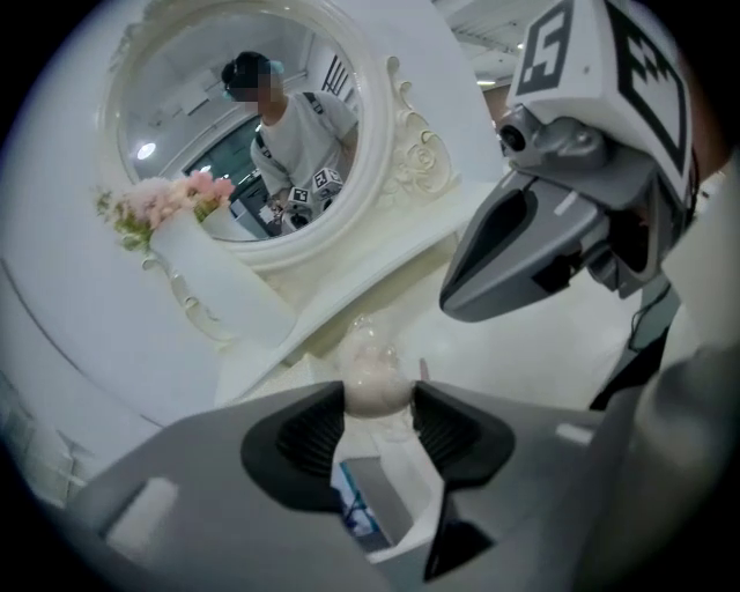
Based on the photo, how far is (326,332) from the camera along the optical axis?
1.187 feet

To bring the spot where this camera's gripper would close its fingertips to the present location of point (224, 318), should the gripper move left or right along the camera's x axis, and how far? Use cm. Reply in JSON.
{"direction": "left", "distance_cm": 22.8}

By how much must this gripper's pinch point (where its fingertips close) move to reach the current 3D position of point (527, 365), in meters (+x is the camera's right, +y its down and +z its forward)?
(0.174, 0.030, 0.049)

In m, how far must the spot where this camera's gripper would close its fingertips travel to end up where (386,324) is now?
0.197

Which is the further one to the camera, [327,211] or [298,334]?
[327,211]

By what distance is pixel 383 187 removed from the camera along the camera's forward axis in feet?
1.016

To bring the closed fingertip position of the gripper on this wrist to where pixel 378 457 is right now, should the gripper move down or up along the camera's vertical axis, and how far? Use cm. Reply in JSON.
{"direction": "down", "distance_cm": 13.9}

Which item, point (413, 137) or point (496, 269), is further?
point (413, 137)

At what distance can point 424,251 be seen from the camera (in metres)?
0.390

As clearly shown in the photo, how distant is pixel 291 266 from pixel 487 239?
30.3cm

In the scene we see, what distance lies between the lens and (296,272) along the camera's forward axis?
1.036 ft

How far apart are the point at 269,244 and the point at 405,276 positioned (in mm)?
270

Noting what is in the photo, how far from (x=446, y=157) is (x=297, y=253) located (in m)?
0.385

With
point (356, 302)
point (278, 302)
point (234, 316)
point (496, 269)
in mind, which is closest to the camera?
point (496, 269)

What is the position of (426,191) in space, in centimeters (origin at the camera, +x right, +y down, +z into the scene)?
(11.4, -22.9, 34.1)

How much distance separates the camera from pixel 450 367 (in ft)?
0.681

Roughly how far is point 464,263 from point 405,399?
0.094 metres

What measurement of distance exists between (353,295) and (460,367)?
18.1 centimetres

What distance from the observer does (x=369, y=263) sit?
0.976 ft

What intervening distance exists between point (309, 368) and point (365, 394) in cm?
14.7

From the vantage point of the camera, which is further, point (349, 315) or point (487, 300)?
point (349, 315)

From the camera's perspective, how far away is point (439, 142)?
0.967 ft

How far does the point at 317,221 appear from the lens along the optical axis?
28.8 cm

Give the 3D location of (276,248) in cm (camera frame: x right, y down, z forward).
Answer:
(-16.8, -8.2, 27.2)

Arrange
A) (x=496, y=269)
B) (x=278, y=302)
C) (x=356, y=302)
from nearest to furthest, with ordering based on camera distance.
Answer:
(x=496, y=269) < (x=278, y=302) < (x=356, y=302)

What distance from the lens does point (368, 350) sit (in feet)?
0.336

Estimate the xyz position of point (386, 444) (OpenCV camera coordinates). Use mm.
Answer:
(15, 181, 173)
